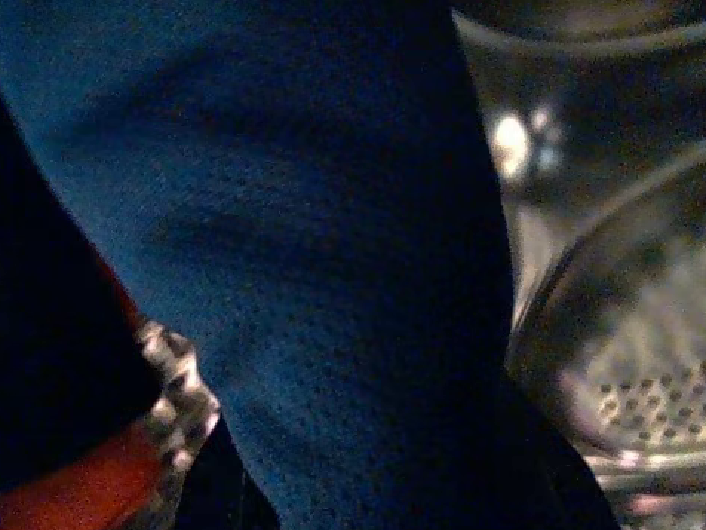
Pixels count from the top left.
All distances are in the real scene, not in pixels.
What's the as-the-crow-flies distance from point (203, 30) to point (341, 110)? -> approx. 2.2 centimetres
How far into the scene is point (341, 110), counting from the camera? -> approx. 7.5 centimetres
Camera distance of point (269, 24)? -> approx. 7.7 centimetres
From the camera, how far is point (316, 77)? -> approx. 7.6 centimetres
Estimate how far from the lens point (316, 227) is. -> approx. 7.3 centimetres
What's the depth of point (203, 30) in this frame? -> approx. 7.7 centimetres
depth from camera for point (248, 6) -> approx. 7.7 centimetres
